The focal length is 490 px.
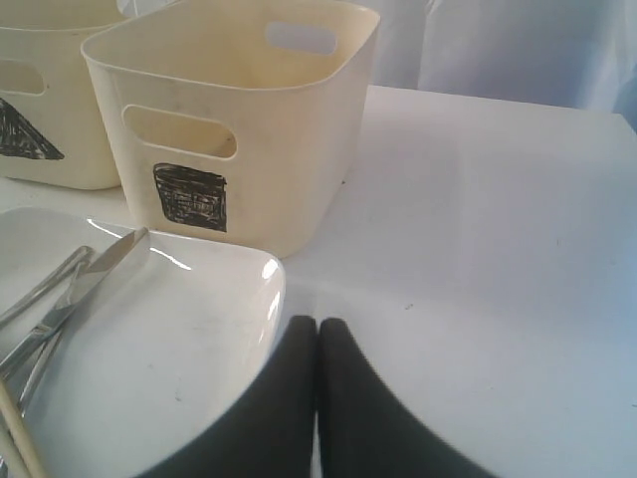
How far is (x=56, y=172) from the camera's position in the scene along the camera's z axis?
44.3cm

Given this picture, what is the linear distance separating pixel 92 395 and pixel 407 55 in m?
0.615

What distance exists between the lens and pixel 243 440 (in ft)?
0.219

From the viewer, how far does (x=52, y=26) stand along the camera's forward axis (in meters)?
0.532

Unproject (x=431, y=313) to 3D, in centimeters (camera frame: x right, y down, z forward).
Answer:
(8.2, 6.9, 35.2)

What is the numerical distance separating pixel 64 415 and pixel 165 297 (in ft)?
0.317

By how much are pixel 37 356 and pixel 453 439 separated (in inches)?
9.64

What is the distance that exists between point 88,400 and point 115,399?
15mm

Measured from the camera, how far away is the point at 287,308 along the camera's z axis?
351mm

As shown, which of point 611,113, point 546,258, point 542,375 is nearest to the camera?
point 542,375

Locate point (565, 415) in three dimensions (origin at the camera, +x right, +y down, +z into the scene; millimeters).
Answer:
(144, 115, 287)

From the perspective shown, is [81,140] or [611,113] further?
[611,113]

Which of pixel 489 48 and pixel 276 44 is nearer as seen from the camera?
pixel 276 44

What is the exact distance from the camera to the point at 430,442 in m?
0.069

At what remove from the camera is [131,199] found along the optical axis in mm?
382

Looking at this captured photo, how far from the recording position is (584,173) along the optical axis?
1.713 feet

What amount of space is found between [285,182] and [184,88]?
0.090m

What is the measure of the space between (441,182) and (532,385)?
0.242m

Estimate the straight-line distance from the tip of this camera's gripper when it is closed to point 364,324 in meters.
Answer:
0.228

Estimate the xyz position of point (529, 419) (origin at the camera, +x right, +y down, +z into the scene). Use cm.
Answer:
(12.2, 11.7, 28.5)

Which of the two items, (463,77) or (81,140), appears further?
(463,77)

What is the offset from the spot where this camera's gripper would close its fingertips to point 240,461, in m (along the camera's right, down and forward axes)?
(-0.009, -0.002, -0.059)

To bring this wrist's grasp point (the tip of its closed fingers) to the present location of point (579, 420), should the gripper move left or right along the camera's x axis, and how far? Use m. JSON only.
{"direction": "right", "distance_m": 0.152}

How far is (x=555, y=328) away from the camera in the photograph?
1.126ft

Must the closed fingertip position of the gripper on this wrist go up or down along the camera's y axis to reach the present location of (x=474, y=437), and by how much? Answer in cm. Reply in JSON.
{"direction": "down", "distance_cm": 9.1}

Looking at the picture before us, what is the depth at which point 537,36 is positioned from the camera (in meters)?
0.670

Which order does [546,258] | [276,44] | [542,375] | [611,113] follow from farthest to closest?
[611,113] > [276,44] > [546,258] > [542,375]
